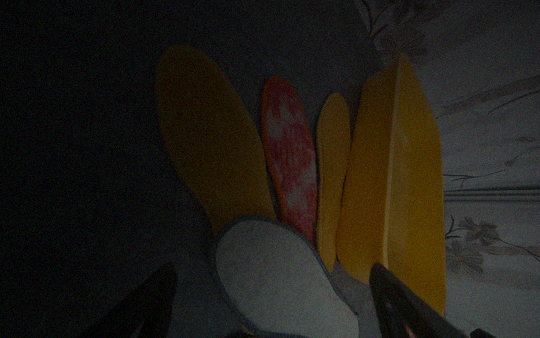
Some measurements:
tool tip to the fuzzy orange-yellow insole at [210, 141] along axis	0.081 meters
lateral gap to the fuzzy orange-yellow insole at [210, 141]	left 0.051 meters
